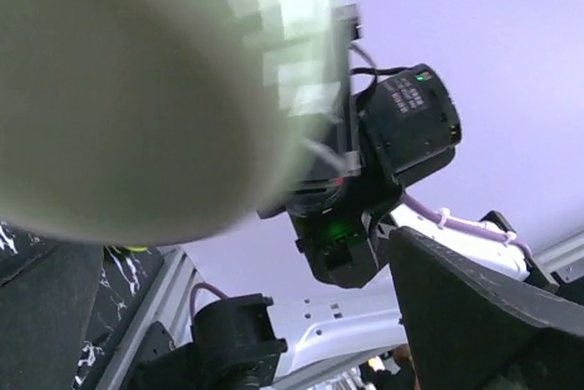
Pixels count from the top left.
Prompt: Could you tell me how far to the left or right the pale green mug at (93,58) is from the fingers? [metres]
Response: 0.017 m left.

